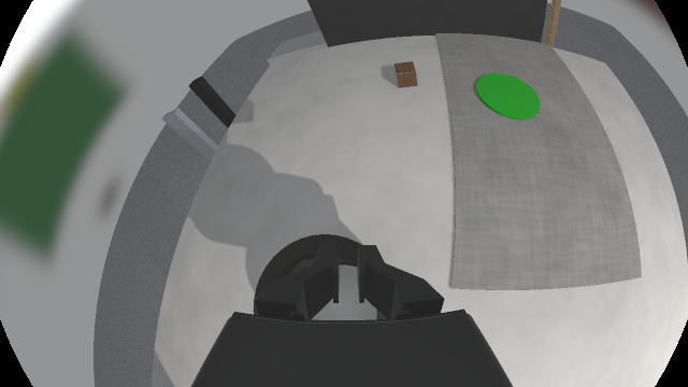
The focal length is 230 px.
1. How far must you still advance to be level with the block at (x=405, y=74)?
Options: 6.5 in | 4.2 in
6.5 in
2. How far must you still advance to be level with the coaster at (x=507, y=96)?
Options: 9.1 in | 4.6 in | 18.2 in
4.6 in
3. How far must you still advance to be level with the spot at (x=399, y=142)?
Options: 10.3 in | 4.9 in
4.9 in
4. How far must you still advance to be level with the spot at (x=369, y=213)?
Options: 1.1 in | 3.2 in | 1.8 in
3.2 in
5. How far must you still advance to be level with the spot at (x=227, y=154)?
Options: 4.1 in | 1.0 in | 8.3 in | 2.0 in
8.3 in
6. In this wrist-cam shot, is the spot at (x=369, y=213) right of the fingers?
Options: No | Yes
Yes
